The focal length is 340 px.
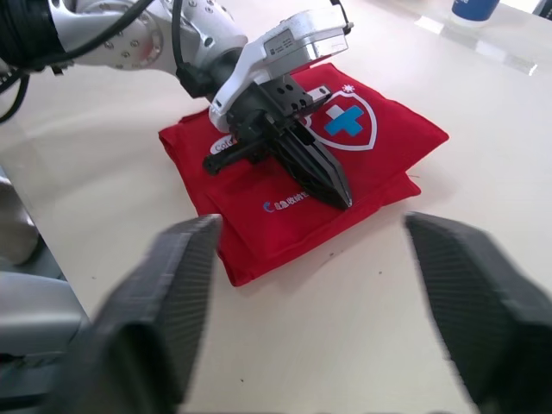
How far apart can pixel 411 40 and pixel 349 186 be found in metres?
0.35

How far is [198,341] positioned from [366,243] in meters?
0.21

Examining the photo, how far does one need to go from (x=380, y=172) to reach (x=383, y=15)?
15.34 inches

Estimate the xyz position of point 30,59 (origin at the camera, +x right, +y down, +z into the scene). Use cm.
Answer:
(-17.6, -10.5, 24.0)

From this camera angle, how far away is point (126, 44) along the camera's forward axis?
248 mm

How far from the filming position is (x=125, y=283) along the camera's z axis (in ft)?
0.21

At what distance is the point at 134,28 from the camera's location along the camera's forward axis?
241mm

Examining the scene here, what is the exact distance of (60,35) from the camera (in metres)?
0.23

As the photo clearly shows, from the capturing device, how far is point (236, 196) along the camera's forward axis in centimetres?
25.5

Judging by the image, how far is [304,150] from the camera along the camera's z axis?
24.2 cm

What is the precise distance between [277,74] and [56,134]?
24.7 centimetres

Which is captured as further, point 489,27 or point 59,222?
point 489,27

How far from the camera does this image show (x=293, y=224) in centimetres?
24.1

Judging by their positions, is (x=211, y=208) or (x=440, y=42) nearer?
(x=211, y=208)

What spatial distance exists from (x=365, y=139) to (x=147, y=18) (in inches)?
7.29

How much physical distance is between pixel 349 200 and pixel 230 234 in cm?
8.9

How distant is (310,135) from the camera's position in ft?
0.82

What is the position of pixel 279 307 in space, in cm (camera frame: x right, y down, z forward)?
(0.3, 7.1, 23.3)

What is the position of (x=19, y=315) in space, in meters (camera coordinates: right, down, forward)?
(-0.286, 0.122, 0.371)

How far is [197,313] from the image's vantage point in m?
0.08
